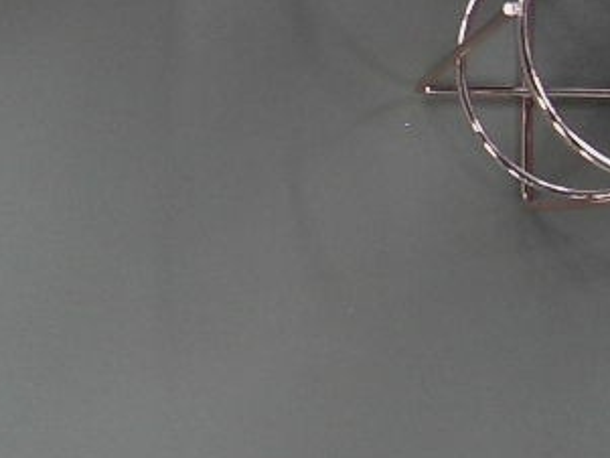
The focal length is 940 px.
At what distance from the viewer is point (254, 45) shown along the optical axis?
1.184ft

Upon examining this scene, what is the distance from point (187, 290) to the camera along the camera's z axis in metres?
0.356

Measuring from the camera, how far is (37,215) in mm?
350

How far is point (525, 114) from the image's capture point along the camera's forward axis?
0.370 meters

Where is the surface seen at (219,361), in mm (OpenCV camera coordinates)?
(-32, 50, 356)

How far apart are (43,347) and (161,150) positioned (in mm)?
87

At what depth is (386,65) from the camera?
14.42 inches

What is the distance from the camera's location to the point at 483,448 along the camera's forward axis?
0.367m

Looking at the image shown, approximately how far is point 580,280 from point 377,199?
84 millimetres

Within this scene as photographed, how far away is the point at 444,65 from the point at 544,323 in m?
0.106

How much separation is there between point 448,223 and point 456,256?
1.3 centimetres

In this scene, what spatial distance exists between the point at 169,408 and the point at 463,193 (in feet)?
0.456

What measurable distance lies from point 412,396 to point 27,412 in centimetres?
14.6

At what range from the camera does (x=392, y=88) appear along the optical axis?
14.42 inches

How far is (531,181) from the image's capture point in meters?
0.314

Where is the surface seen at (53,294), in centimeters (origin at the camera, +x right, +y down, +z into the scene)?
(-9.5, 2.5, 35.0)

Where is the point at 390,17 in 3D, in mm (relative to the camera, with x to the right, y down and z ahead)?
(33, -82, 367)

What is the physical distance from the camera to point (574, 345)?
372 millimetres
